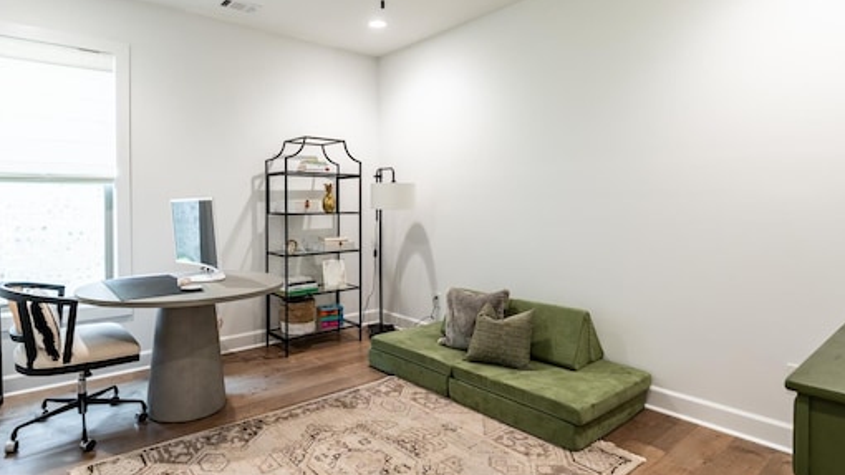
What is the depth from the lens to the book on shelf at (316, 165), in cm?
440.2
